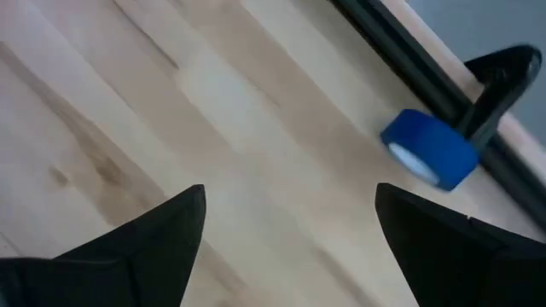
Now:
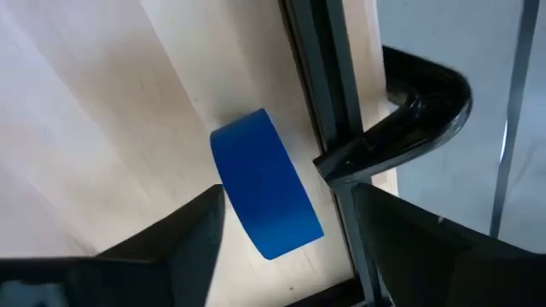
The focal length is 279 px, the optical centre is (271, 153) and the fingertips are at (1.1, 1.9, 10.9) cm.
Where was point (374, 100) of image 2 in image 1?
[473, 88]
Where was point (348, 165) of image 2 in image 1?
[473, 124]
